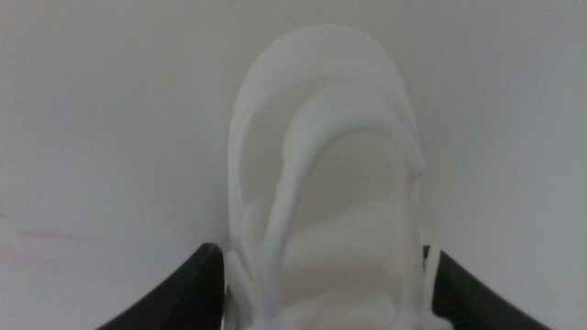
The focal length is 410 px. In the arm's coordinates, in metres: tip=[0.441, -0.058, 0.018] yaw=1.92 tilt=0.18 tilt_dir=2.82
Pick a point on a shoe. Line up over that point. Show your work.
Shoe: pixel (320, 137)
Where the gripper would land: (310, 270)
Offset right in the image ≈ 0.003 m
Offset up in the image ≈ 0.039 m
Image right, in the arm's axes = (cos(yaw), sin(yaw)) = (cos(1.92), sin(1.92)) = (-0.342, 0.940)
Image up, in the arm's axes = (-sin(yaw), cos(yaw)) = (-0.940, -0.342)
Move = offset right * image right + offset up * image up = 0.003 * (-0.342, 0.940) + 0.039 * (-0.940, -0.342) = (-0.038, -0.011) m
Goal = tip + move = (0.441, -0.058) + (-0.038, -0.011) = (0.403, -0.069) m
Length of the move = sqrt((-0.038)^2 + (-0.011)^2) = 0.040 m
Lined up to begin with (within 0.02 m)? 0.040 >= 0.02, so no
